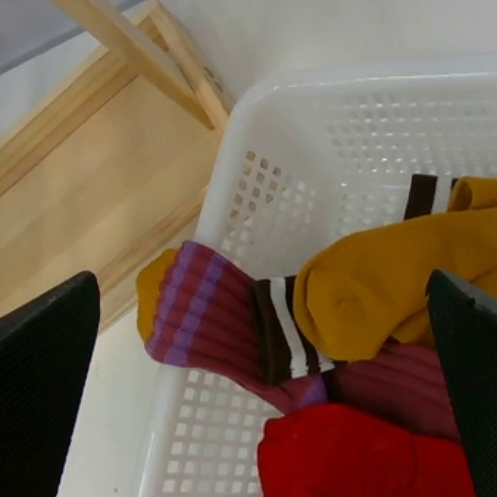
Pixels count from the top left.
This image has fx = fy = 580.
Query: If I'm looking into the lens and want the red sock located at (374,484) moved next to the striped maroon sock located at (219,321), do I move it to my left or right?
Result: right
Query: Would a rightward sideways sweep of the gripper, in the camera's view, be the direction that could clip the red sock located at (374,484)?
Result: yes
